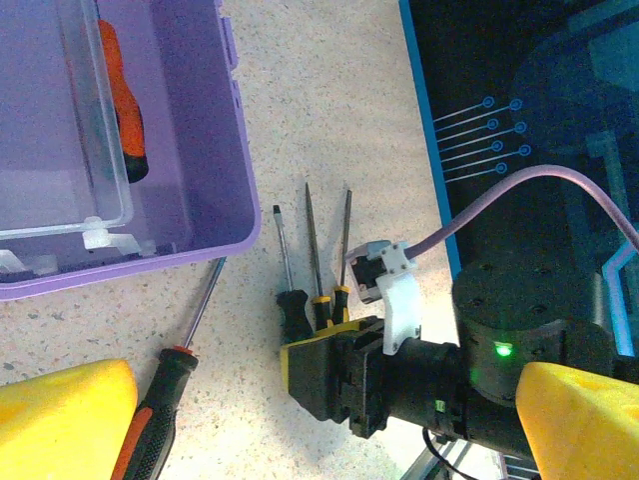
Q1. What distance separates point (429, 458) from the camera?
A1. 49.1 centimeters

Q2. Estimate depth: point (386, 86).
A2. 56.1 centimeters

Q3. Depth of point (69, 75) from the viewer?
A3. 23.8 centimeters

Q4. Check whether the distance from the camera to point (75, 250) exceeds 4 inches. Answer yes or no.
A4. yes

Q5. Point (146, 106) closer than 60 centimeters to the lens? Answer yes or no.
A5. yes

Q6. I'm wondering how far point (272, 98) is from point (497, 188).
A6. 23.0 centimeters

